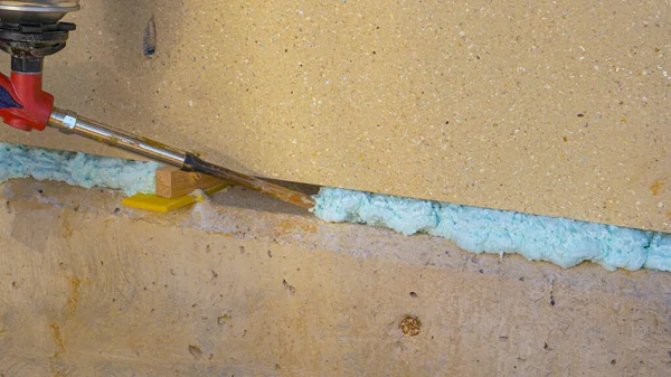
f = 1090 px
Input: The wooden shim block at (181, 182) from the surface at (487, 323), distance?
Output: 24.3 centimetres
Input: At what distance from the camera does the surface at (440, 187) appear?
Output: 75.8 centimetres
Input: Depth estimate for the metal nozzle at (169, 157), please.
Output: 74.8 centimetres
Input: Need depth of the wooden shim block from the camera.
Output: 80.4 centimetres
Input: Work out how far the surface at (487, 323) is from the camera's viewpoint.
Output: 75.9 centimetres
